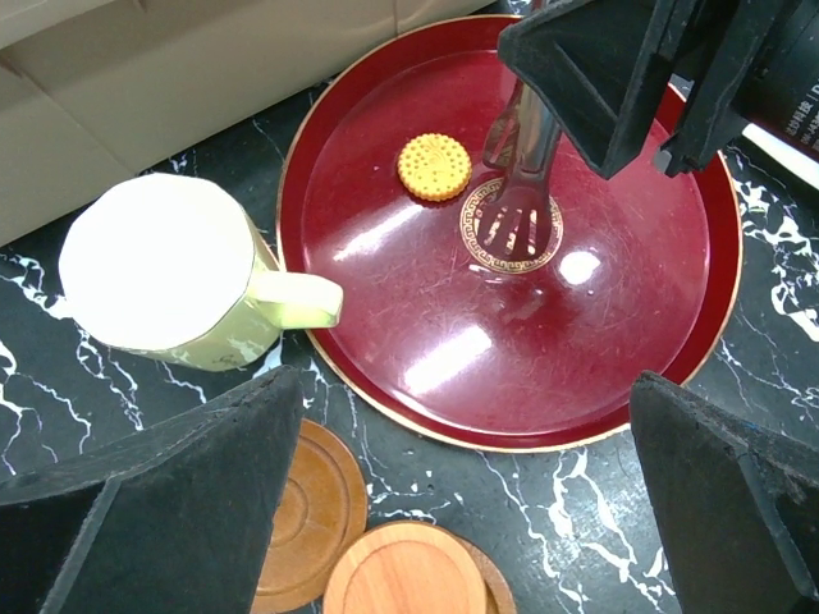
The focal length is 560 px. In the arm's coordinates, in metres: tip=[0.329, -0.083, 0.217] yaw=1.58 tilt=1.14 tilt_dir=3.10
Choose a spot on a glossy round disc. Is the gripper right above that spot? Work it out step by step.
Glossy round disc: pixel (495, 351)
Spot straight below the gripper: (437, 423)
Gap right in the image ~ 0.036 m
Gap up in the image ~ 0.047 m
Image right, in the arm's axes = (cos(yaw), sin(yaw)) = (cos(1.58), sin(1.58)) = (-0.009, 1.000)
Image up, in the arm's axes = (-sin(yaw), cos(yaw)) = (-1.000, -0.009)
Move = gap right * image right + gap up * image up = 0.036 * (-0.009, 1.000) + 0.047 * (-1.000, -0.009) = (-0.047, 0.036) m
Goal = tip + move = (0.329, -0.083) + (-0.047, 0.036) = (0.282, -0.047) m
Length of the move = sqrt((-0.047)**2 + 0.036**2) = 0.059 m
Lined up (within 0.02 m)? 0.059 >= 0.02, so no
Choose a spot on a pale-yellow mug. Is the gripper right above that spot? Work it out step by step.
Pale-yellow mug: pixel (182, 294)
Spot straight below the gripper: (437, 423)
Gap right in the image ~ -0.116 m
Gap up in the image ~ 0.048 m
Image right, in the arm's axes = (cos(yaw), sin(yaw)) = (cos(1.58), sin(1.58)) = (-0.009, 1.000)
Image up, in the arm's axes = (-sin(yaw), cos(yaw)) = (-1.000, -0.009)
Move = gap right * image right + gap up * image up = -0.116 * (-0.009, 1.000) + 0.048 * (-1.000, -0.009) = (-0.047, -0.116) m
Goal = tip + move = (0.329, -0.083) + (-0.047, -0.116) = (0.282, -0.199) m
Length of the move = sqrt((-0.047)**2 + (-0.116)**2) = 0.125 m
Lined up (within 0.02 m)? 0.125 >= 0.02, so no
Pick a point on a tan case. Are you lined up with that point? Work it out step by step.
Tan case: pixel (108, 82)
Spot straight below the gripper: (437, 423)
Gap right in the image ~ -0.176 m
Gap up in the image ~ 0.167 m
Image right, in the arm's axes = (cos(yaw), sin(yaw)) = (cos(1.58), sin(1.58)) = (-0.009, 1.000)
Image up, in the arm's axes = (-sin(yaw), cos(yaw)) = (-1.000, -0.009)
Move = gap right * image right + gap up * image up = -0.176 * (-0.009, 1.000) + 0.167 * (-1.000, -0.009) = (-0.165, -0.178) m
Goal = tip + move = (0.329, -0.083) + (-0.165, -0.178) = (0.164, -0.261) m
Length of the move = sqrt((-0.165)**2 + (-0.178)**2) = 0.243 m
Lined up (within 0.02 m)? 0.243 >= 0.02, so no
